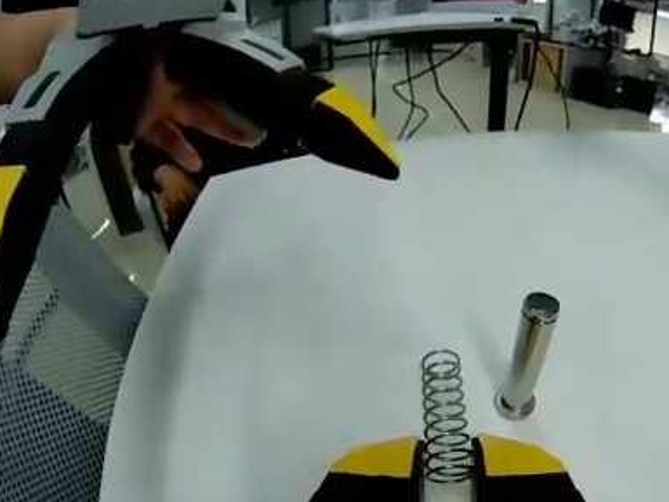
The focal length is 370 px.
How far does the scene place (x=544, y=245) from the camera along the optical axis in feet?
0.702

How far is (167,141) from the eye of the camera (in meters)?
0.202

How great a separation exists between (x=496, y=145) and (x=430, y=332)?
301 mm

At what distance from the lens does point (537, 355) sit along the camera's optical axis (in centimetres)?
10.7

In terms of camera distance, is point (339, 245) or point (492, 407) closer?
point (492, 407)

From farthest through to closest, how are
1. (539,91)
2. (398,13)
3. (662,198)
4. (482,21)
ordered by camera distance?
(398,13) > (539,91) > (482,21) > (662,198)

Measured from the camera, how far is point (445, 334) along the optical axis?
171 mm

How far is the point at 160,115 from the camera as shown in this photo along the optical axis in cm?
19.0

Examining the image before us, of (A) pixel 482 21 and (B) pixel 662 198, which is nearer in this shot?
(B) pixel 662 198

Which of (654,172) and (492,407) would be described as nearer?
(492,407)

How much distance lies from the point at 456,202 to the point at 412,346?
152 mm

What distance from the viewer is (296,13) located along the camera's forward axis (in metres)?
4.402

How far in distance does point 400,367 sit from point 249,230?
18.5 centimetres

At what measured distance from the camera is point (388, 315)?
0.190 metres

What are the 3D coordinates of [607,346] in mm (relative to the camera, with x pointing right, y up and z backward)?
(130, -46, -138)

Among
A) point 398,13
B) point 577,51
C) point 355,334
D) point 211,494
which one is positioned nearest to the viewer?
point 211,494

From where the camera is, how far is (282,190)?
35.4 centimetres

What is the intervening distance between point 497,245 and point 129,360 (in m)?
0.250

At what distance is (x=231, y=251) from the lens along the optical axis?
27.6 centimetres

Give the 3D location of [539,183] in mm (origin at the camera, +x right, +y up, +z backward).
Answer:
(182, 65, -292)

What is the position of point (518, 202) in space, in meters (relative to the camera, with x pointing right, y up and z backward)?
(0.146, 0.042, -0.267)

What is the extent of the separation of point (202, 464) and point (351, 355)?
9.0cm

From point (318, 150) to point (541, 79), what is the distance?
4625 millimetres
